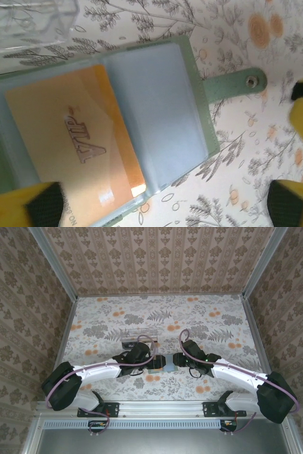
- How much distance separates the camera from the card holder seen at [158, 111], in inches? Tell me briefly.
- 6.6 inches, roughly.
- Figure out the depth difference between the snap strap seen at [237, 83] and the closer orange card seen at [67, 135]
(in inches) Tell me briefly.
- Just about 3.4 inches.
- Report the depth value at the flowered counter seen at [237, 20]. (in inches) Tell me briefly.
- The depth is 9.2 inches.
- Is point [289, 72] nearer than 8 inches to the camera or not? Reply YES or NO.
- NO
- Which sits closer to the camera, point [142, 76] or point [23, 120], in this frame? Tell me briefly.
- Point [23, 120] is in front.
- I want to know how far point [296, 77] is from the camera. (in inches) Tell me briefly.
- About 11.6 inches from the camera.
